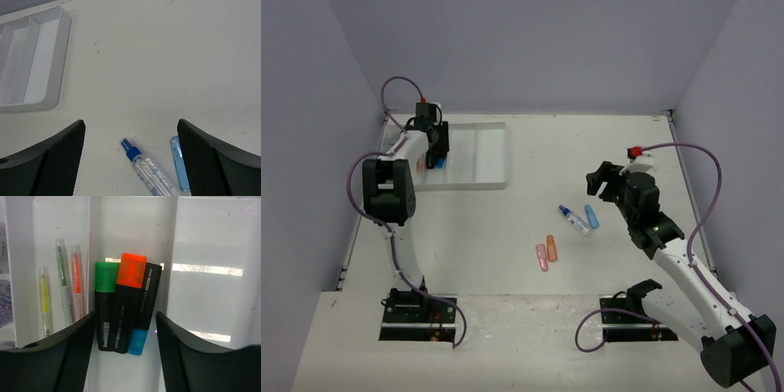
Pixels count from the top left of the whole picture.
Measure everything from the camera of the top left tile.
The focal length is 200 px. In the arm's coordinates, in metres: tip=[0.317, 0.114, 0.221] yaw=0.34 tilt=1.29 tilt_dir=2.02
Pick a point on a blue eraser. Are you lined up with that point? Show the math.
Blue eraser: at (179, 164)
Where the gripper would land, going straight down: (176, 152)
Gap right in the image ≈ 0.003 m
Gap up in the image ≈ -0.019 m
Image right, in the arm's axes = (cos(yaw), sin(yaw)) = (cos(0.34), sin(0.34)) = (0.943, 0.333)
Image up, in the arm's axes = (-sin(yaw), cos(yaw)) = (-0.333, 0.943)
Move = gap right · image right + gap up · image up = 0.003 · (0.943, 0.333) + (-0.019) · (-0.333, 0.943) = (0.009, -0.017) m
Goal = tip + move = (0.317, 0.114) + (0.009, -0.017) = (0.326, 0.097) m
Length of the move = √(0.009² + (-0.017)²) = 0.019 m
Lined up (within 0.02 m)? 0.019 < 0.02, so yes
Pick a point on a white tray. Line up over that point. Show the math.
White tray: at (60, 61)
Where the gripper would land, going straight down: (176, 152)
Gap right in the image ≈ -0.257 m
Gap up in the image ≈ 0.225 m
Image right, in the arm's axes = (cos(yaw), sin(yaw)) = (cos(0.34), sin(0.34)) = (0.943, 0.333)
Image up, in the arm's axes = (-sin(yaw), cos(yaw)) = (-0.333, 0.943)
Move = gap right · image right + gap up · image up = -0.257 · (0.943, 0.333) + 0.225 · (-0.333, 0.943) = (-0.317, 0.127) m
Goal = tip + move = (0.317, 0.114) + (-0.317, 0.127) = (0.000, 0.241) m
Length of the move = √((-0.317)² + 0.127²) = 0.341 m
Lined up before moving (within 0.02 m)? 0.341 ≥ 0.02, so no
